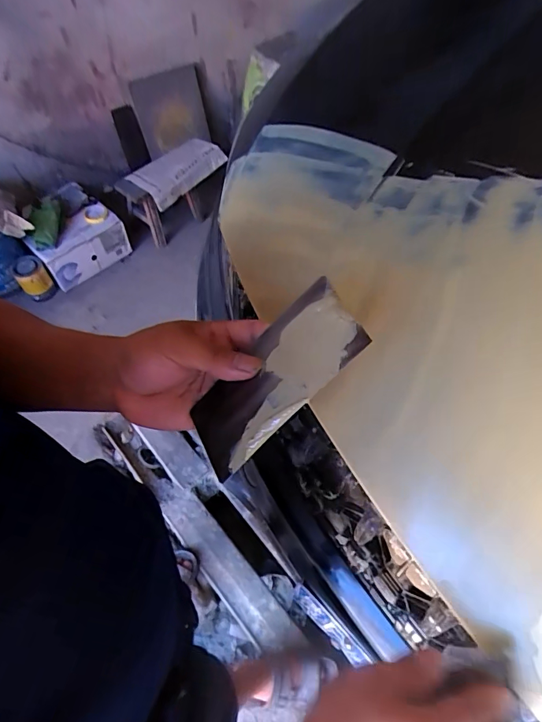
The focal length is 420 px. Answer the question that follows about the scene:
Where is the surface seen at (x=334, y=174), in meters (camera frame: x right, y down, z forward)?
(0.069, -0.202, 0.466)

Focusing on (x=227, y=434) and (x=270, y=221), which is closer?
(x=227, y=434)

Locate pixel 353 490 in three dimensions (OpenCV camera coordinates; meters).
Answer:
(0.090, 0.142, 0.456)

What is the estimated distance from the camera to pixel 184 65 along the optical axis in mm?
1576

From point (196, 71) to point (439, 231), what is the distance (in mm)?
1631

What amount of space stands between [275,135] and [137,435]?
109.6 cm

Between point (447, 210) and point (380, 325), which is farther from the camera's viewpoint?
point (447, 210)

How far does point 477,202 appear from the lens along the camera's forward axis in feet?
1.34

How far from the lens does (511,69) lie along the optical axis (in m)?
0.48

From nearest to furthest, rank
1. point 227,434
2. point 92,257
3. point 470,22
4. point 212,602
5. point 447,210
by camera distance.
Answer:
point 227,434
point 447,210
point 470,22
point 212,602
point 92,257

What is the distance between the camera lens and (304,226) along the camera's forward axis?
1.485 feet

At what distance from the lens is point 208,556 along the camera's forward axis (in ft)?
3.85

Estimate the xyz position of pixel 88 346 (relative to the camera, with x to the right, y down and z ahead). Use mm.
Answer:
(-139, -10, 323)

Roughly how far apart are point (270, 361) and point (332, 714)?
21.2cm

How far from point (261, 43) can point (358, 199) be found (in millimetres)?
1200

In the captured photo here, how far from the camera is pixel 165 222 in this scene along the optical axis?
5.771 feet

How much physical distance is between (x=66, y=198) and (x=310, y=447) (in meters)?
1.58

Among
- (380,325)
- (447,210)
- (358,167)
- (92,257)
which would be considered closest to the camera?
(380,325)

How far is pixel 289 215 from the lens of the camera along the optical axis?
0.47 m

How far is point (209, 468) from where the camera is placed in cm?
129.1

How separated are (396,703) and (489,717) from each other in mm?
66

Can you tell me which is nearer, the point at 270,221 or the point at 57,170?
the point at 270,221

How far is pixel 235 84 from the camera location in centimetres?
159.6
